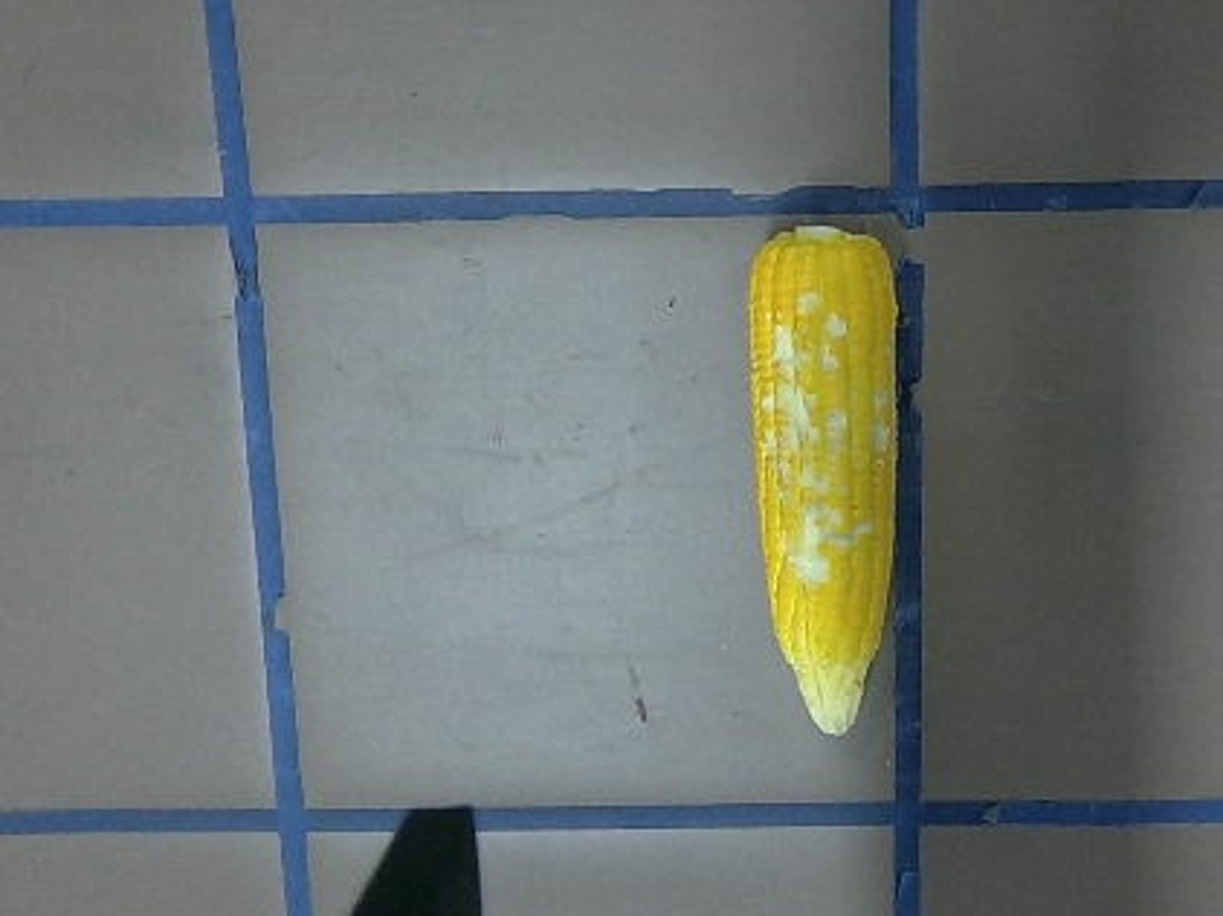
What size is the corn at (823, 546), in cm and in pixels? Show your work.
True size ≈ 17.7 cm
Edge pixels: (823, 227), (823, 729)
Size in pixels = 729 - 227 = 502 px
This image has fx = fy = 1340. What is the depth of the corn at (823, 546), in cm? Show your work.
Distance from the camera = focal length · true size / size in pixels = 1340 · 17.7 / 502 = 47.2 cm
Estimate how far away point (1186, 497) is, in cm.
49.5
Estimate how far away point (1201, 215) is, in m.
0.47
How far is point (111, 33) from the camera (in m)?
0.47
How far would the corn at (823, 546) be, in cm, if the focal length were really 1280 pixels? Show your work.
Distance from the camera = focal length · true size / size in pixels = 1280 · 17.7 / 502 = 45.1 cm
